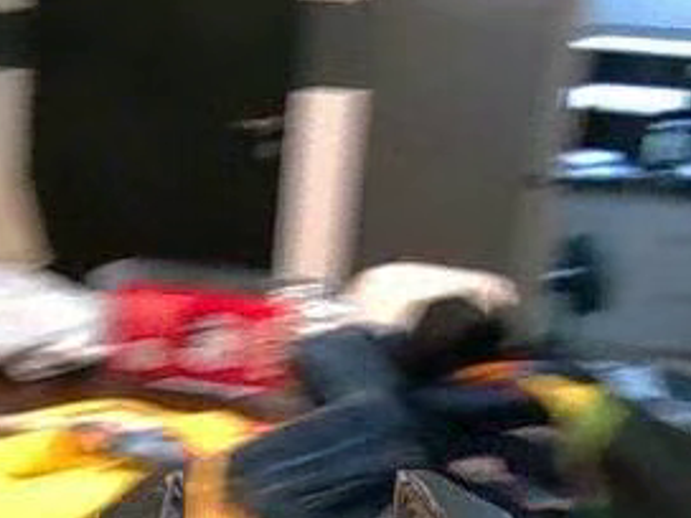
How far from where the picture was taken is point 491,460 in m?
0.620

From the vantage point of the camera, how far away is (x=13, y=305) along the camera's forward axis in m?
1.097

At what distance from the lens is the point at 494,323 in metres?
0.681

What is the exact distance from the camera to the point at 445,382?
2.160 feet

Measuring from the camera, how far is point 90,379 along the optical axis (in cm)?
96.1

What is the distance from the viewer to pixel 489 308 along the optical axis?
2.251 feet

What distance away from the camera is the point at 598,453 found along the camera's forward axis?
22.22 inches

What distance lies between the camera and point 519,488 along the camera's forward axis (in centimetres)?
60.2

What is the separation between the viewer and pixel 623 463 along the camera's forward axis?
557mm
